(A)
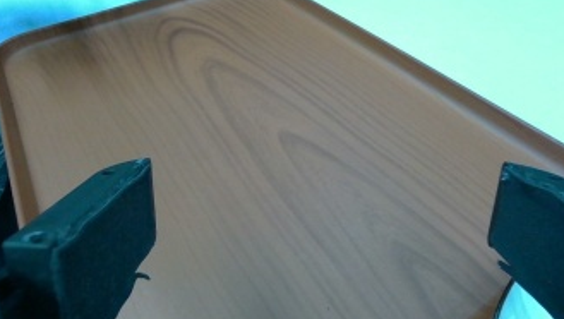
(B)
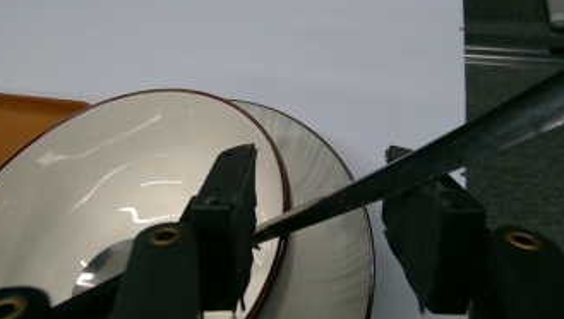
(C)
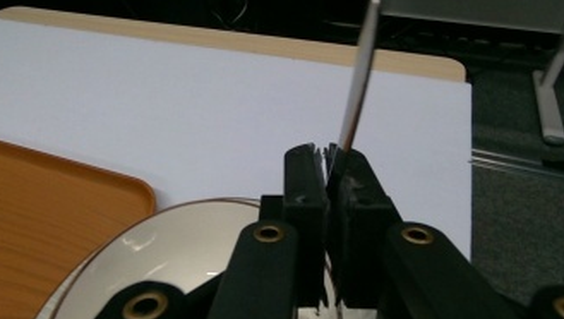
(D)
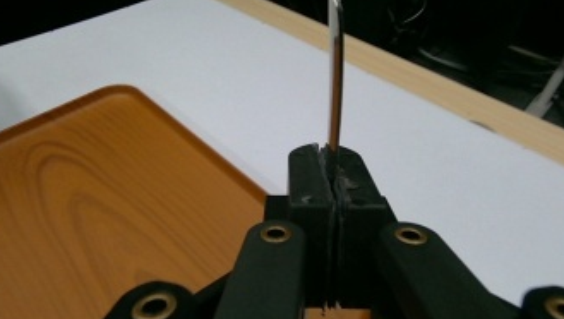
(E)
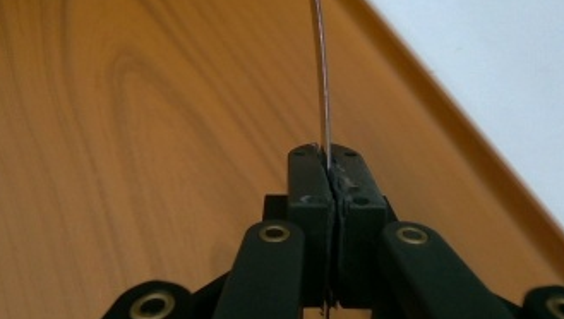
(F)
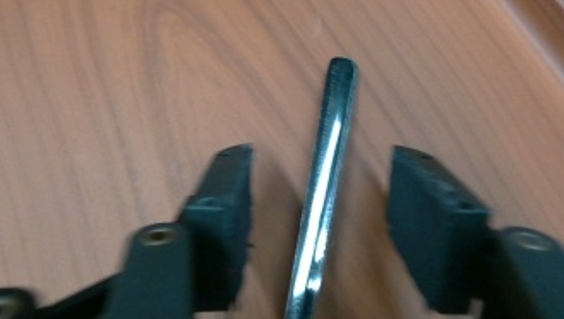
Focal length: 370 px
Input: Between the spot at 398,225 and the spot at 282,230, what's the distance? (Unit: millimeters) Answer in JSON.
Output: {"answer_mm": 36}
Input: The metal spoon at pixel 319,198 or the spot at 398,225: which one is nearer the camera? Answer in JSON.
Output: {"answer": "spot at 398,225"}
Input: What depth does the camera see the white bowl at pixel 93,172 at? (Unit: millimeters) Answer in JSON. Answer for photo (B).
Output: {"answer_mm": 154}
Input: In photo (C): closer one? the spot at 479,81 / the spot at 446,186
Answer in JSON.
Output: {"answer": "spot at 446,186"}
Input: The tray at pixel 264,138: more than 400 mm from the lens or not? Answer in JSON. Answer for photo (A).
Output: {"answer": false}
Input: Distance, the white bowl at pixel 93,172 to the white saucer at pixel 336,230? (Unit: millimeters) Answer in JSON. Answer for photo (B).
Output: {"answer_mm": 106}
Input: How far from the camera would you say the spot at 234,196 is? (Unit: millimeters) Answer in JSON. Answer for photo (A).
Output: {"answer_mm": 208}
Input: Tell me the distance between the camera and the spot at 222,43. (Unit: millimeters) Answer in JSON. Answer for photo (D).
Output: {"answer_mm": 535}
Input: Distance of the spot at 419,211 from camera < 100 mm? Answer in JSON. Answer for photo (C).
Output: {"answer": false}
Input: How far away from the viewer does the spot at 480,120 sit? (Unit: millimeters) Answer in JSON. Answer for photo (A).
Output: {"answer_mm": 239}
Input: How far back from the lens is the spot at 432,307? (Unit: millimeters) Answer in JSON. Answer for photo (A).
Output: {"answer_mm": 161}
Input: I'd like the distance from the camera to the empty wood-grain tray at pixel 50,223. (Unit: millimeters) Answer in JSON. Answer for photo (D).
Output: {"answer_mm": 317}
